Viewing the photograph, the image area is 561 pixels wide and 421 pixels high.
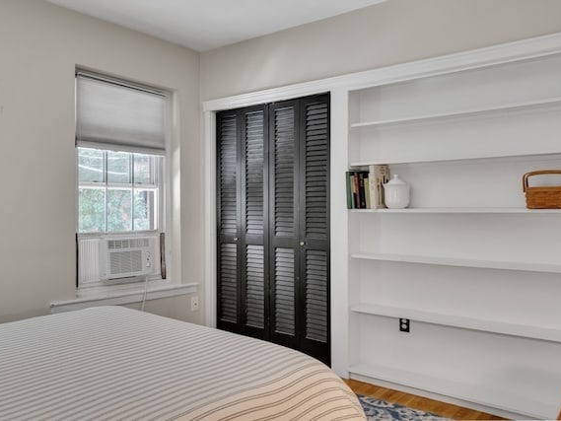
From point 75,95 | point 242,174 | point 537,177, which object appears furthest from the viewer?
point 242,174

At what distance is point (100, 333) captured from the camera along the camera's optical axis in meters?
2.00

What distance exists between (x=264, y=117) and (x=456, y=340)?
2.09 meters

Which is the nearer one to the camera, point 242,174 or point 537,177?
point 537,177

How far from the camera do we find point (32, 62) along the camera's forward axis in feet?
9.75

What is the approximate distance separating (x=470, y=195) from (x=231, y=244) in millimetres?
1918

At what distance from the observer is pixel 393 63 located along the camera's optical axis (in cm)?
309

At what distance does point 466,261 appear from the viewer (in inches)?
112

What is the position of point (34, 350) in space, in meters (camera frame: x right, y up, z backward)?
(-0.93, -0.53, -1.77)

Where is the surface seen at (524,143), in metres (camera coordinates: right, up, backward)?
(1.40, 0.39, -2.75)

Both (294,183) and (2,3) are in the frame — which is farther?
(294,183)

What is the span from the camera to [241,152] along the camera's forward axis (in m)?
3.84

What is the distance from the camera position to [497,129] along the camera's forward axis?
2.83 m

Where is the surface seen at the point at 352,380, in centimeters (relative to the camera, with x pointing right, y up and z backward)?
(49, -116, -325)

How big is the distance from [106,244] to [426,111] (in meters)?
2.38

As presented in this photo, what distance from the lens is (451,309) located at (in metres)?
3.01

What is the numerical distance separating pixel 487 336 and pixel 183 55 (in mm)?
3117

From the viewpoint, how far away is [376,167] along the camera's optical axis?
10.2 ft

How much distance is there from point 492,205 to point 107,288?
2.68 meters

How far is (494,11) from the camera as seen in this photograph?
273cm

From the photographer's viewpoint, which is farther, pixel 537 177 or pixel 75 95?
pixel 75 95

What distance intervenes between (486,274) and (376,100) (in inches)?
53.6

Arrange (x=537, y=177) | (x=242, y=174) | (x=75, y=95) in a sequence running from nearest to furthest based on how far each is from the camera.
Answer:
(x=537, y=177), (x=75, y=95), (x=242, y=174)
